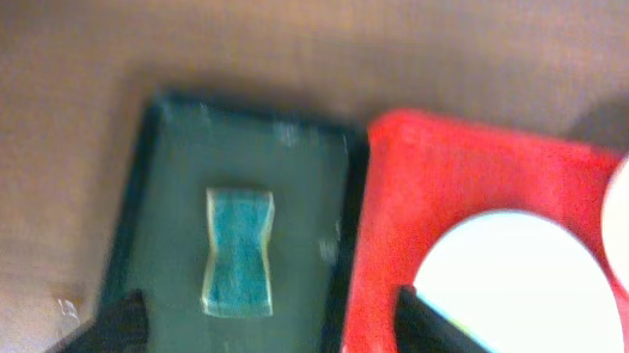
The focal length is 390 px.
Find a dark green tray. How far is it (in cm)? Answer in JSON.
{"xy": [213, 144], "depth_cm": 34.6}
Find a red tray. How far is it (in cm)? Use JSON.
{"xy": [455, 169], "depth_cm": 36.5}
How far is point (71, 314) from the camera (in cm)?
32.0
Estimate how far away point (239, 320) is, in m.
0.326
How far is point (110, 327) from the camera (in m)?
0.074
